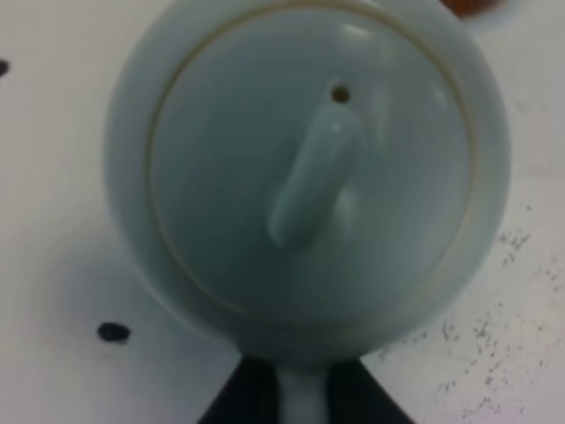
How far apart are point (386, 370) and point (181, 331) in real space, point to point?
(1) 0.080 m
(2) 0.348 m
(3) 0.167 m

(1)

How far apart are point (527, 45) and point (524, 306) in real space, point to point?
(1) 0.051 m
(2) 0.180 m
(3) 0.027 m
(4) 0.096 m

(4)

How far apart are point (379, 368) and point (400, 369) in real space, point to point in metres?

0.008 m

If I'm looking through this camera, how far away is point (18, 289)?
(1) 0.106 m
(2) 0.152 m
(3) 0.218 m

(3)

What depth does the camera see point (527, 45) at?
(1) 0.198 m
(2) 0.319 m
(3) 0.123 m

(1)

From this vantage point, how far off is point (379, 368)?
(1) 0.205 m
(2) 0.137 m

(1)

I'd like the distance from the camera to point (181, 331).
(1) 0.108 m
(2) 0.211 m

(2)

